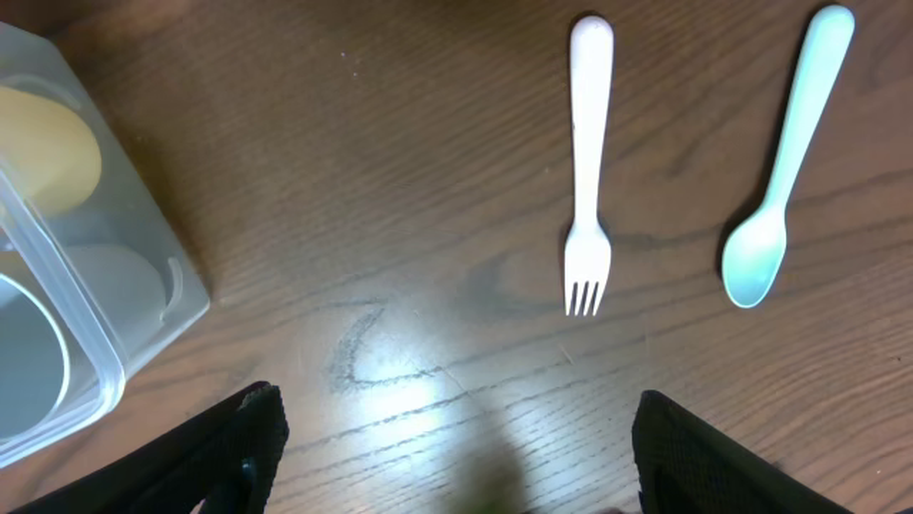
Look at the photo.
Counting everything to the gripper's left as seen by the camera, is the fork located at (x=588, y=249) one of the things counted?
no

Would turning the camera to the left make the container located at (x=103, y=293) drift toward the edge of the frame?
no

